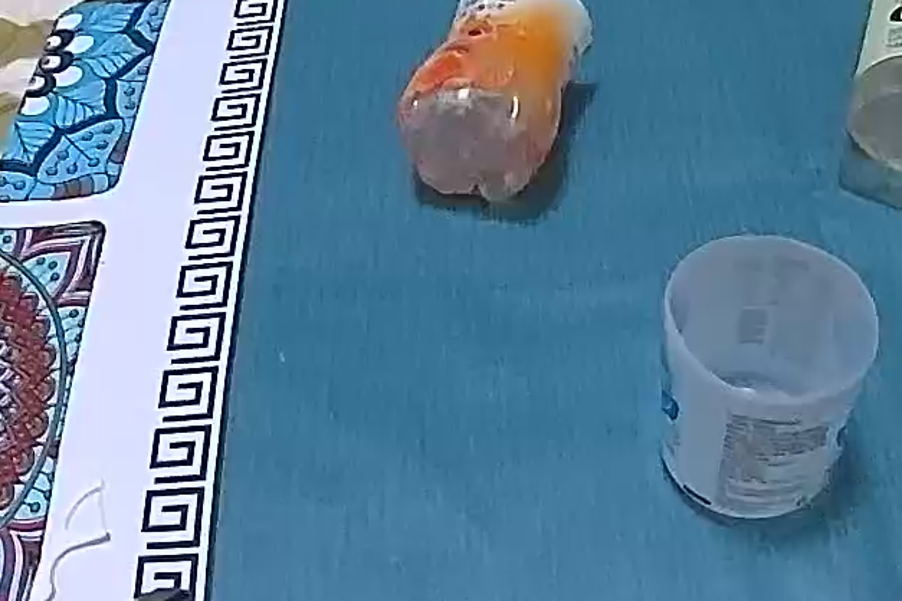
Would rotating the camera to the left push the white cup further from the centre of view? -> Yes
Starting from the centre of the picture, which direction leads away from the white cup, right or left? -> Left
